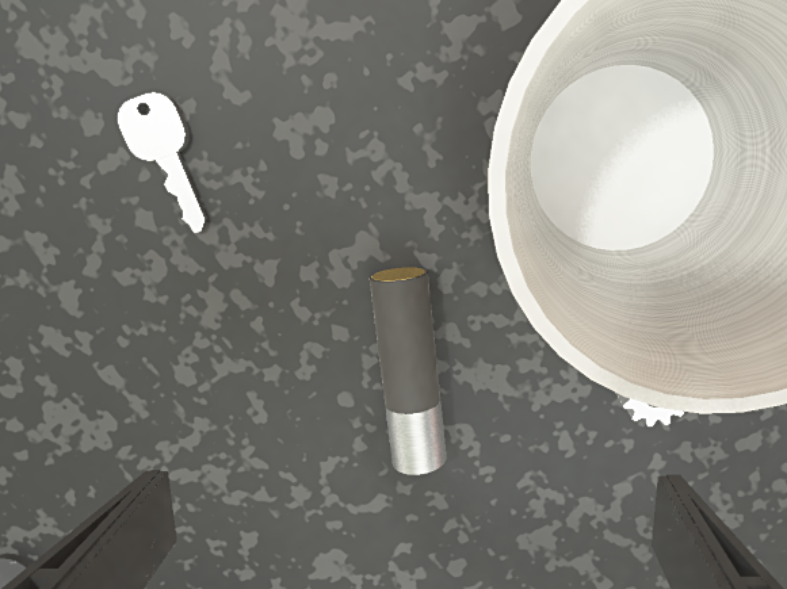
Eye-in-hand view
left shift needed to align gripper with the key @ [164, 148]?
Yes.
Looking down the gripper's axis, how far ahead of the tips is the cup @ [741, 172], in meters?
0.067 meters more.
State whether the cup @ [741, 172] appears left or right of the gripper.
I'm going with right.
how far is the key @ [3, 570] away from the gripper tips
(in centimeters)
19.9 centimeters away.
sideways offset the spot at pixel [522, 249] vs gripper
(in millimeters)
My estimate is 22 millimeters to the right.
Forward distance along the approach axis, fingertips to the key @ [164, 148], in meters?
The key @ [164, 148] is 0.082 meters ahead.
